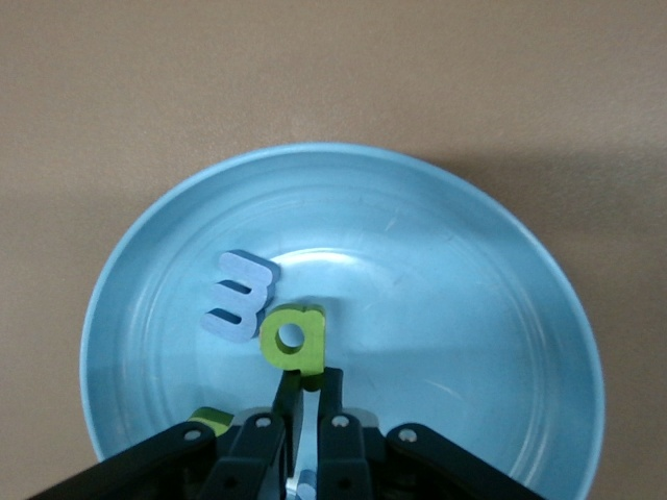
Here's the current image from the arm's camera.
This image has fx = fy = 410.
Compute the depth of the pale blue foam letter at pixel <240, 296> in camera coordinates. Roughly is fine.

About 0.17 m.

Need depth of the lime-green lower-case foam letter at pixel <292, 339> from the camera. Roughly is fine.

About 0.17 m.

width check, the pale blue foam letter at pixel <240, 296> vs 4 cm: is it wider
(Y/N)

N.

